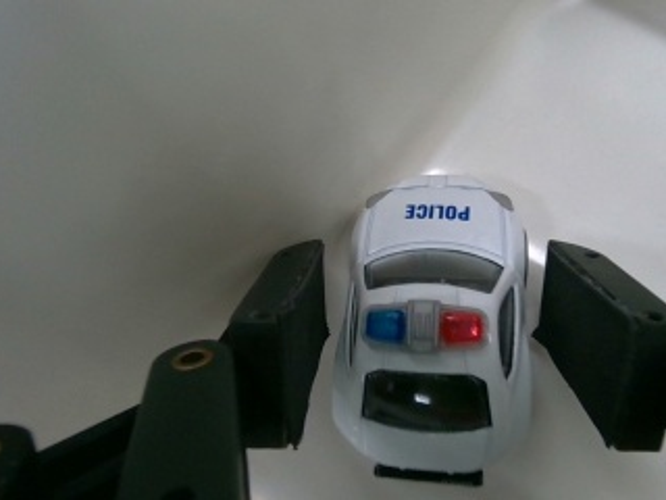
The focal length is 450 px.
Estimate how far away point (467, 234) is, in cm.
9.2
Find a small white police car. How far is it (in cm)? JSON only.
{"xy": [433, 355], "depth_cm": 8.4}
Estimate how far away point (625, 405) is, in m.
0.07
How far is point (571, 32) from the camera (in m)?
0.13
